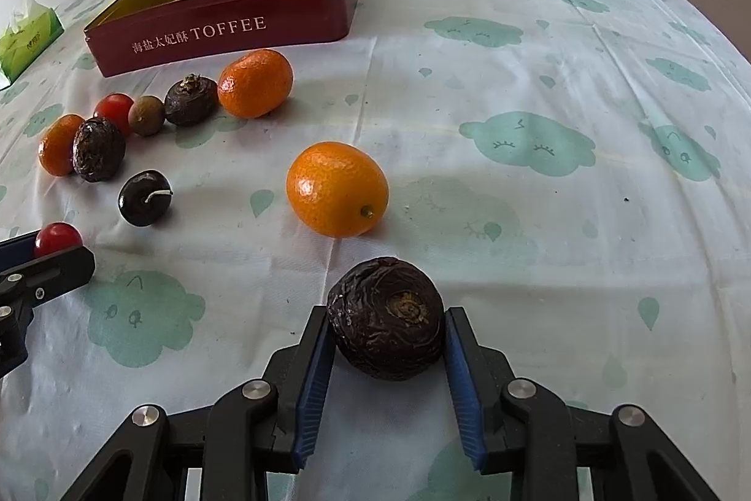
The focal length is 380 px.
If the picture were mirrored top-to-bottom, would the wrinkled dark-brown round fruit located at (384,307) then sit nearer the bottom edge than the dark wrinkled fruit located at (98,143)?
no
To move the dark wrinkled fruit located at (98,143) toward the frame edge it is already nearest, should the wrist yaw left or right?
right
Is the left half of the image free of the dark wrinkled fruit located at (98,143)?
no
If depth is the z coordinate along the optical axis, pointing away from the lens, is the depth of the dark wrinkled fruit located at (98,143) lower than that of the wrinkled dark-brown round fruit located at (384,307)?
no
